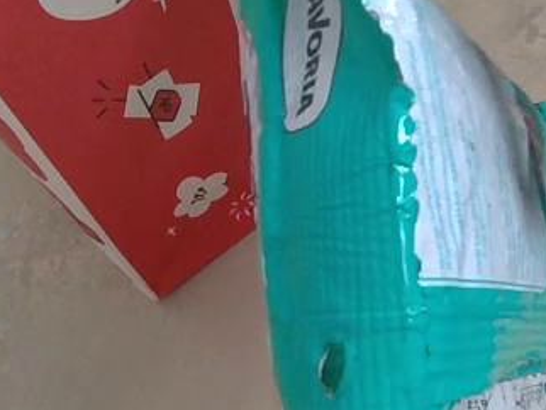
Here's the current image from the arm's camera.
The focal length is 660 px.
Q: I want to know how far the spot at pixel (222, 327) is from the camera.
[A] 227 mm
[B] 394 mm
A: [B] 394 mm
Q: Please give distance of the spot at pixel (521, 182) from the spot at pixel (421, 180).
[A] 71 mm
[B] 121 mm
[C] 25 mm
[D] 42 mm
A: [D] 42 mm
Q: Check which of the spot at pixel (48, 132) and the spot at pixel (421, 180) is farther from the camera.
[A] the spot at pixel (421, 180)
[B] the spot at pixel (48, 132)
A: [B] the spot at pixel (48, 132)
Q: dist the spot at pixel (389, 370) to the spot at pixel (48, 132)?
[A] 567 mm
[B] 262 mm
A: [B] 262 mm
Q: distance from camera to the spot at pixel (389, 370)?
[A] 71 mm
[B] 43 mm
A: [A] 71 mm
